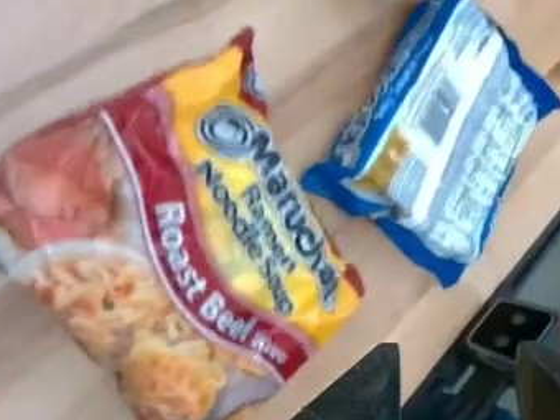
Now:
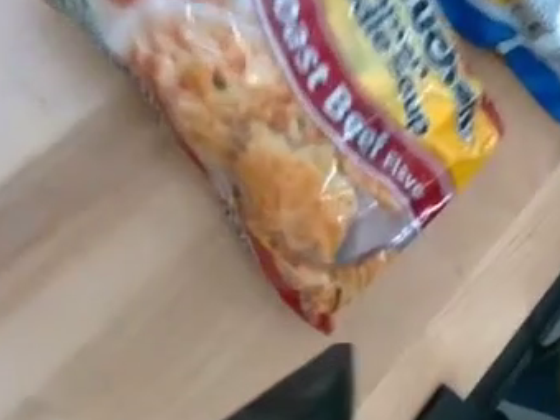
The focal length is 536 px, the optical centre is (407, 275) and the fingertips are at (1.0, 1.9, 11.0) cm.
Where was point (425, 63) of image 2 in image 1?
[293, 258]
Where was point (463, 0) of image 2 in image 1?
[337, 184]
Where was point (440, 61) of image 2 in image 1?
[308, 252]
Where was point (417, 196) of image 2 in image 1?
[282, 361]
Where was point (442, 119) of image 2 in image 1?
[306, 299]
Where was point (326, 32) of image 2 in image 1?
[207, 251]
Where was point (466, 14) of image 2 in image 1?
[340, 193]
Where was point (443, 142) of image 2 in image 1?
[307, 316]
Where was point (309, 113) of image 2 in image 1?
[187, 317]
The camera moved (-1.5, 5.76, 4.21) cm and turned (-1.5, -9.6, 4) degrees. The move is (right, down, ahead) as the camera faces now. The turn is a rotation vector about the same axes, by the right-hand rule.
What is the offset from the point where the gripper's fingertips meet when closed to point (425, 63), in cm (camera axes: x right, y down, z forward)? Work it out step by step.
In image 1: (293, 258)
Lens distortion: small
With the camera's turn undone = (293, 258) rotated by (1.5, 9.6, -4) degrees = (383, 249)
Shift in y = 249 - 63 = 186 px
Pixels from centre = 249 - 275 = -26 px
Depth = (focal length × move down - pixels from centre × move ahead) / shift = (536 × 5.76 - (-26) × 4.21) / 186 = (3087.36 - (-109.46)) / 186 = 3196.82 / 186 = 17.2 cm
Right of the camera = (x - centre x) × depth / focal length = (425 - 407) × 17.2 / 536 = 0.6 cm
Down from the camera = (y - centre y) × depth / focal length = (63 - 275) × 17.2 / 536 = -6.8 cm
From the fingertips = (right, down, depth) - fingertips = (0.6, -6.8, 17.2) - (1.0, 1.9, 11.0) = (-0.4, -8.7, 6.2) cm
Would closing now pinch that exact spot? no
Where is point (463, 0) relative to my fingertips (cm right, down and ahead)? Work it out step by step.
In image 1: (337, 184)
Lens distortion: small
With the camera's turn undone = (337, 184) rotated by (1.5, 9.6, -4) degrees = (420, 172)
Shift in y = 172 - 0 = 172 px
Pixels from centre = 172 - 275 = -103 px
Depth = (focal length × move down - pixels from centre × move ahead) / shift = (536 × 5.76 - (-103) × 4.21) / 172 = (3087.36 - (-433.63)) / 172 = 3520.99 / 172 = 20.5 cm
Right of the camera = (x - centre x) × depth / focal length = (463 - 407) × 20.5 / 536 = 2.1 cm
Down from the camera = (y - centre y) × depth / focal length = (0 - 275) × 20.5 / 536 = -10.5 cm
From the fingertips = (right, down, depth) - fingertips = (2.1, -10.5, 20.5) - (1.0, 1.9, 11.0) = (1.1, -12.4, 9.5) cm
Would closing now pinch that exact spot? no
